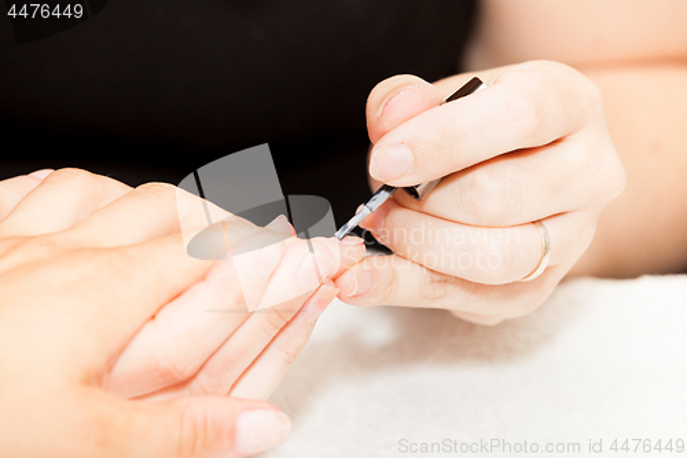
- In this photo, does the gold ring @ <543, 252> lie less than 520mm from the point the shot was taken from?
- yes
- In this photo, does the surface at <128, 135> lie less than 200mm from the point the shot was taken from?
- no
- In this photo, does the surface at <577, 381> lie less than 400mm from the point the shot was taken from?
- yes
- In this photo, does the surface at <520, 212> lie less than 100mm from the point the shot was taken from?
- no
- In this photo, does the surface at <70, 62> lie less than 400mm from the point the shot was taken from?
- yes
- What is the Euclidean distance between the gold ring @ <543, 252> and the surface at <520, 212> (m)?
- 0.018m
